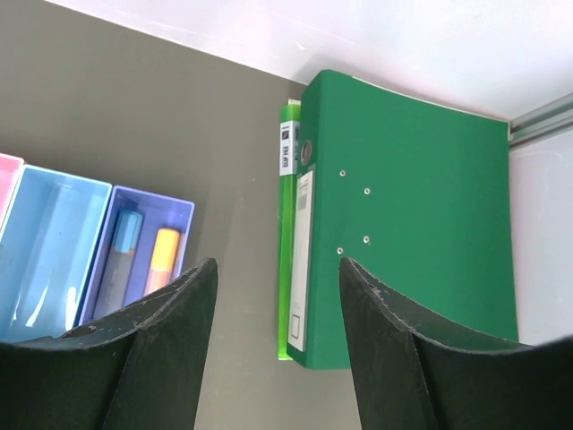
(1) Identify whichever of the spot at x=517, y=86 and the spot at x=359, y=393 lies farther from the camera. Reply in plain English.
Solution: Probably the spot at x=517, y=86.
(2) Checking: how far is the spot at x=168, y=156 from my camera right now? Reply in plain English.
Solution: It's 41.3 cm away.
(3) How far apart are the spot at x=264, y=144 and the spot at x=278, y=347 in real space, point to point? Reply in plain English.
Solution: The distance is about 25.0 cm.
